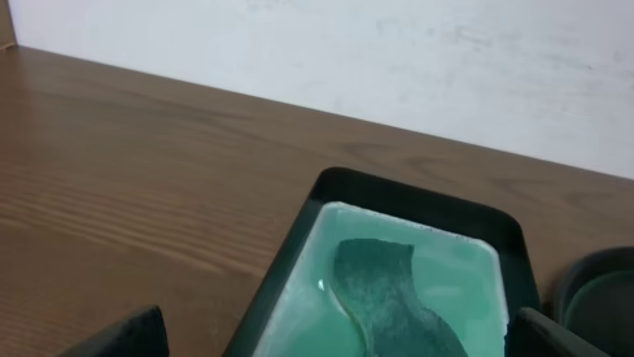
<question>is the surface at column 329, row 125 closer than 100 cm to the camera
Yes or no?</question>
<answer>Yes</answer>
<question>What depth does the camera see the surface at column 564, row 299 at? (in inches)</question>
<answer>About 13.1 in</answer>
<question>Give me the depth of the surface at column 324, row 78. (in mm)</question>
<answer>About 582 mm</answer>
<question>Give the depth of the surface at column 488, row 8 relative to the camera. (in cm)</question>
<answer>About 50.2 cm</answer>
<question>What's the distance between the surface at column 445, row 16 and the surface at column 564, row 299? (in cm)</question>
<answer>About 35.4 cm</answer>
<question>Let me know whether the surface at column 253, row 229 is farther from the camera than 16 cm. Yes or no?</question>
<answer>Yes</answer>
